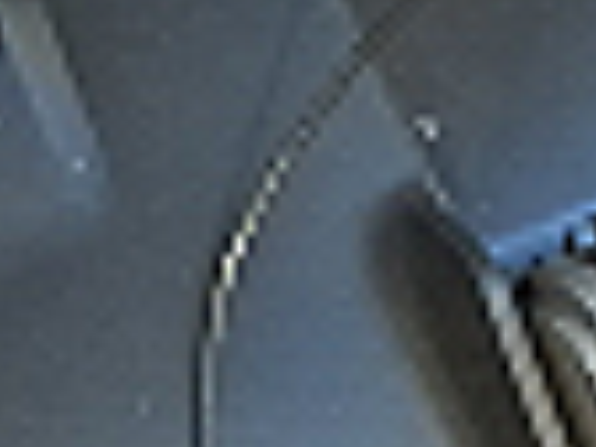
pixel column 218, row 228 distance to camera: 40.8 cm
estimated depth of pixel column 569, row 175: 45.6 cm
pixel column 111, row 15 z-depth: 42.7 cm
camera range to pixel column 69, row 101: 41.5 cm
